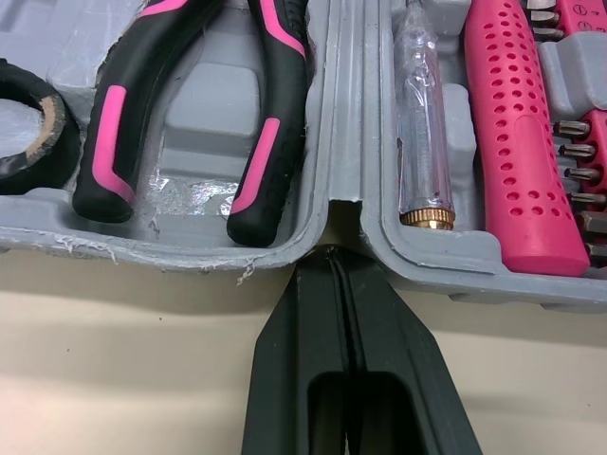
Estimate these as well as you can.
(1) Looking at this photo, is point x=49, y=430 farther from the camera than point x=426, y=22? Yes or no?
Solution: No
(2) How far back from the lens is point x=367, y=49? A rough figure will do.
Solution: It's 11 centimetres away.
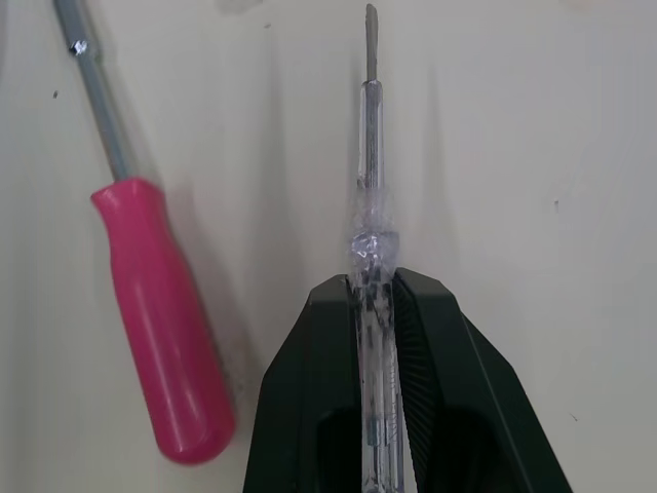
(3) Looking at this photo, is the pink screwdriver @ x=155, y=329 farther from the camera than point x=363, y=336? Yes or no?
Solution: Yes
(4) How far back from the lens is point x=196, y=444? A rough figure will do.
Solution: It's 12 centimetres away.
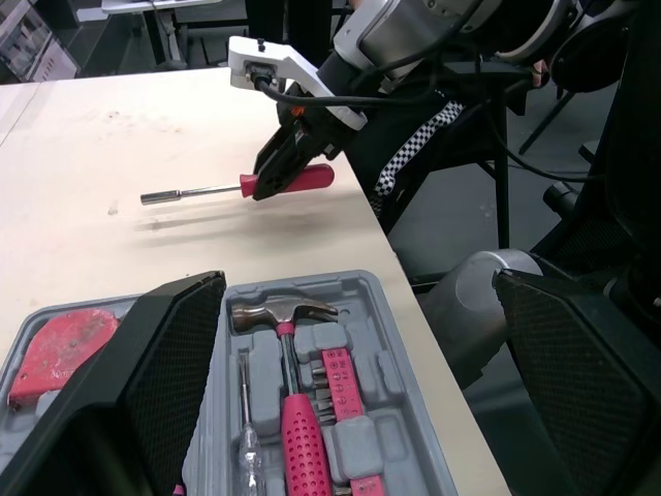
(5) Looking at this photo, is point x=331, y=141 farther from the camera than the hammer @ x=285, y=309? Yes or no?
Solution: Yes
(6) How far back from the lens is point x=114, y=366? A rough figure will do.
Solution: It's 6 centimetres away.
